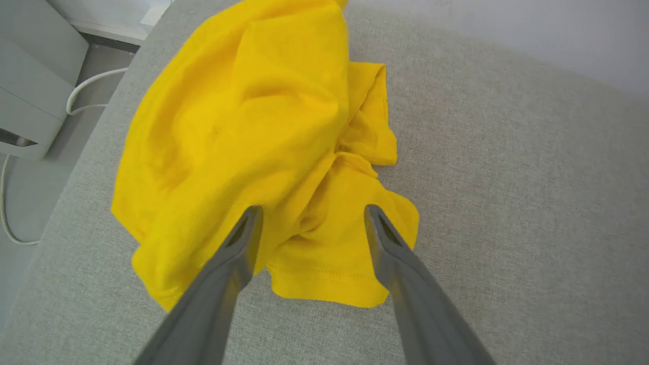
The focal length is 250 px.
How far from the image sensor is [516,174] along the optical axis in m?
0.209

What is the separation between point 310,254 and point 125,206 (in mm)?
111

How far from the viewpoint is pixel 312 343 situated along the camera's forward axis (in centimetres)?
16.4

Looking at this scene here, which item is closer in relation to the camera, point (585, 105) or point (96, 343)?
point (96, 343)

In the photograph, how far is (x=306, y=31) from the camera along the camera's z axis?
14.7 centimetres

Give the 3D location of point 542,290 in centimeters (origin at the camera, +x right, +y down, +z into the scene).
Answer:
(16.1, 8.3, 17.6)

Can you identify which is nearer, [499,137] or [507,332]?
[507,332]

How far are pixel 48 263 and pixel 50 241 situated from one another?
0.019m

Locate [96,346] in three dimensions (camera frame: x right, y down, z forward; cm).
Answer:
(-16.2, 12.2, 17.1)

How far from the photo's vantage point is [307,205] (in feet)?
0.481

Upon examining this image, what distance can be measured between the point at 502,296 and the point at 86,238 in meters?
0.321

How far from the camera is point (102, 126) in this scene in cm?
22.2

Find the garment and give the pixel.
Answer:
(244, 137)

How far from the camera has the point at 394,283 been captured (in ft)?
0.246

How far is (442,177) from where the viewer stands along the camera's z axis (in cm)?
20.5

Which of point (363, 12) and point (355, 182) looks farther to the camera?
point (363, 12)

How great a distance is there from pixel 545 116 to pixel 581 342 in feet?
0.632

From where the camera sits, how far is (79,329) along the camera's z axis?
176 mm
